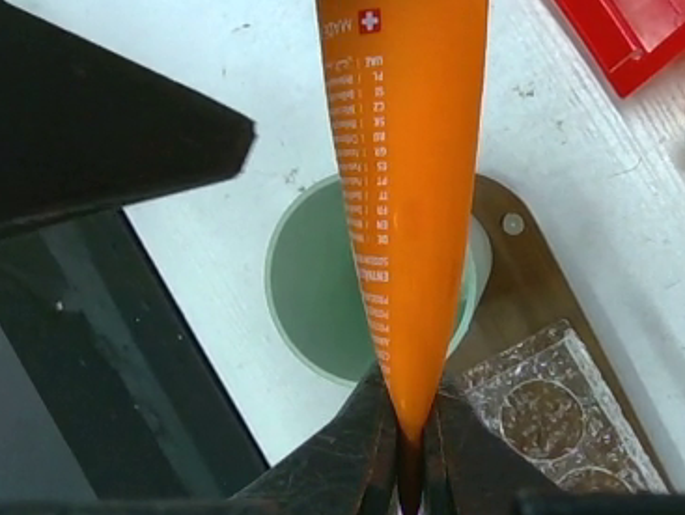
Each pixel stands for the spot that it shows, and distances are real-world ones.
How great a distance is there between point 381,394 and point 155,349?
16.60 inches

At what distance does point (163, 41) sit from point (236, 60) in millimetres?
54

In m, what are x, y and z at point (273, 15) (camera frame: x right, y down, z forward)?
(-0.041, -0.148, 0.465)

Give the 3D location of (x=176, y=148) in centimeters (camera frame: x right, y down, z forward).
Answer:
(-3.2, -2.1, 15.1)

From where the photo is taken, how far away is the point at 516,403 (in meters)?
0.32

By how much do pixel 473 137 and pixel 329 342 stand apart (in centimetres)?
21.8

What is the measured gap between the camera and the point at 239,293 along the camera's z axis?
19.32 inches

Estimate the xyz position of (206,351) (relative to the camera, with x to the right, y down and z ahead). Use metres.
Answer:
(-0.091, 0.064, 0.505)

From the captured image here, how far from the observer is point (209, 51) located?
483mm

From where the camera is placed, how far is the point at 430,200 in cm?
10.6

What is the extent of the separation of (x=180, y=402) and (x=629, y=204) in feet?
1.06

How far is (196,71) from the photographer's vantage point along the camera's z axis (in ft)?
1.60

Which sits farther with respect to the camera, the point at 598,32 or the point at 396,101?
the point at 598,32

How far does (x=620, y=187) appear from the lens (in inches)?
15.61

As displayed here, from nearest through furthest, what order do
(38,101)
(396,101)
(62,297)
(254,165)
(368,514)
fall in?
(368,514)
(396,101)
(38,101)
(254,165)
(62,297)

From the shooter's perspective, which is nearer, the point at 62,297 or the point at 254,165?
the point at 254,165

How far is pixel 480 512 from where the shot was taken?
0.07 metres

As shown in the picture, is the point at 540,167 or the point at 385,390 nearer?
the point at 385,390

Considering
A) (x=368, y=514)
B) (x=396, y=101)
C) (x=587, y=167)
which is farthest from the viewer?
(x=587, y=167)

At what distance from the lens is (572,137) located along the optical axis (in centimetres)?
40.4

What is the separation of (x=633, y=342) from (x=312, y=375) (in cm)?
20.0

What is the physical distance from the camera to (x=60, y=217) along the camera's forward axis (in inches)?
5.48

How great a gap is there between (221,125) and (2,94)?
0.04 metres
